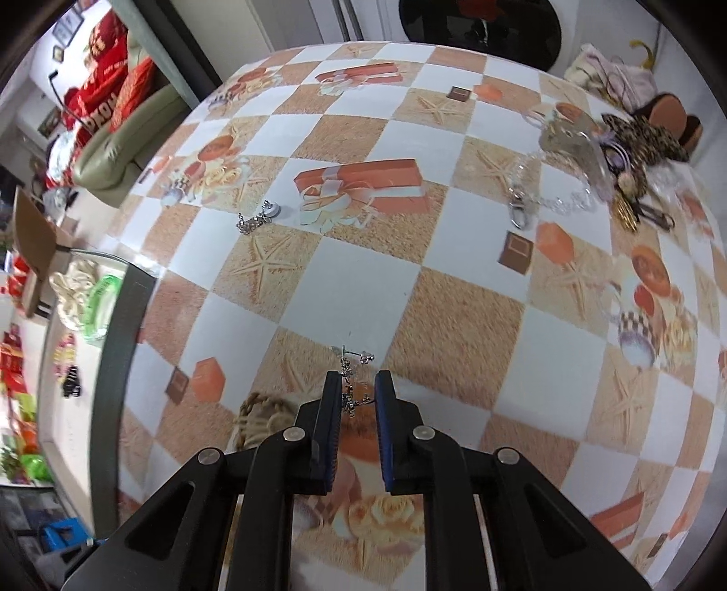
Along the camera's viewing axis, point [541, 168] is 16.1 cm out.
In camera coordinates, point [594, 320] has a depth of 12.7 cm.
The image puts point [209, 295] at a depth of 18.4 cm.
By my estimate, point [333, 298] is 16.4 cm from the camera.
